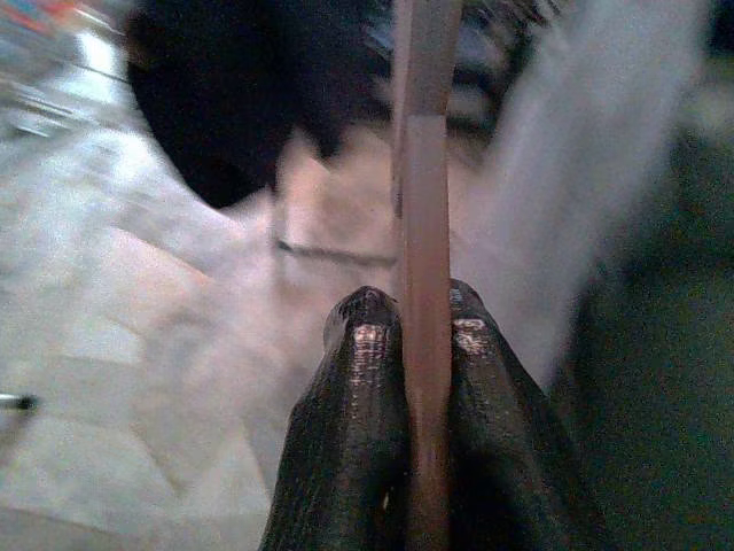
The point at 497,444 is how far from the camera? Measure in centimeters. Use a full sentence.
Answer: Looking through the camera, the point at 497,444 is about 5.6 cm away.
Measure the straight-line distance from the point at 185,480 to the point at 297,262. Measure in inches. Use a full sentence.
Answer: From the point at 185,480 to the point at 297,262 it is 20.5 in.
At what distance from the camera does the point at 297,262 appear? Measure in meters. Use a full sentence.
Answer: The distance between the lens and the point at 297,262 is 1.118 m.
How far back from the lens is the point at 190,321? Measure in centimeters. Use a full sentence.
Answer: In camera coordinates, the point at 190,321 has a depth of 97.2 cm.
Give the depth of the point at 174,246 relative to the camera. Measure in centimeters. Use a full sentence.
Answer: The point at 174,246 is at a depth of 112.9 cm.
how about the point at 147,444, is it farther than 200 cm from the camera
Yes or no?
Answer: No.
